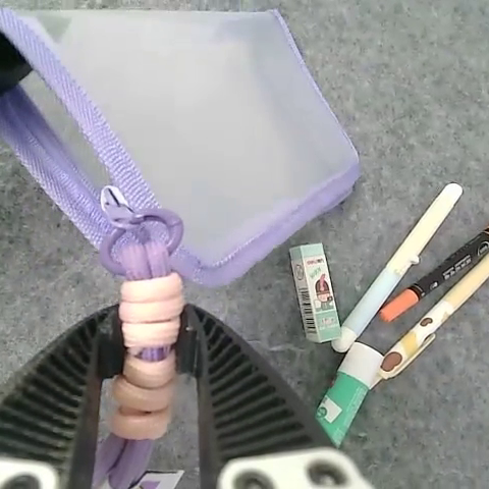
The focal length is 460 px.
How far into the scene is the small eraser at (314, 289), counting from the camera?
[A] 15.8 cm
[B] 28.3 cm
[B] 28.3 cm
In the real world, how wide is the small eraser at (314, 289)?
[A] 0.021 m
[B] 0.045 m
[A] 0.021 m
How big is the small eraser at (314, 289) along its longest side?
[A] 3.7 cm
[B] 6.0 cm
[B] 6.0 cm
